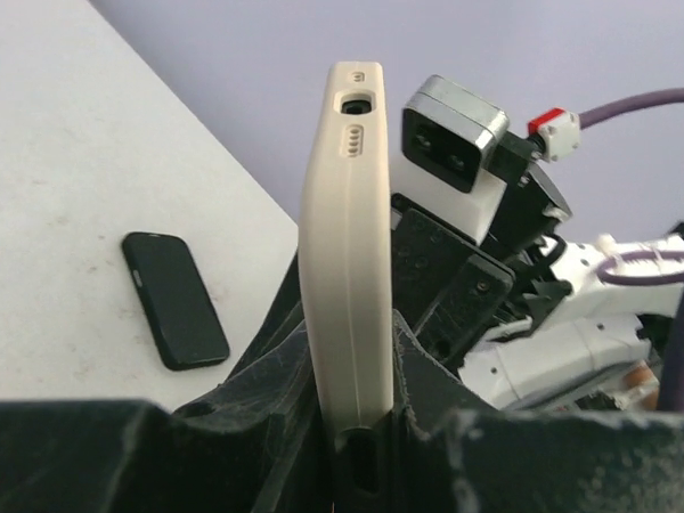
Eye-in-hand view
How far does the surface at (507, 78) lie from the point of view of this shot? Answer in a sentence.
The depth of the surface at (507, 78) is 69.0cm.
Find the distance between the surface at (177, 209) and the camera. Answer in a sentence.
The surface at (177, 209) has a depth from the camera of 59.7cm.
Of the cream rubbery phone case seen at (348, 245) and the surface at (496, 165), which one is farther from the camera? Answer in a sentence.
In this photo, of the surface at (496, 165) and the cream rubbery phone case seen at (348, 245), the more distant one is the surface at (496, 165).
For this image, determine the depth of the surface at (192, 317). Answer in a sentence.
Looking through the camera, the surface at (192, 317) is about 50.1cm away.
In this photo, does the surface at (358, 75) lie less than 30cm from the point the shot was taken from? True or false?
True
dist the surface at (496, 165) to the cream rubbery phone case seen at (348, 245)? Answer in a sentence.
The cream rubbery phone case seen at (348, 245) lies at a distance from the surface at (496, 165) of about 16.3cm.
For this image, determine the depth of the surface at (170, 284). Answer in a sentence.
The range from the camera to the surface at (170, 284) is 50.3cm.
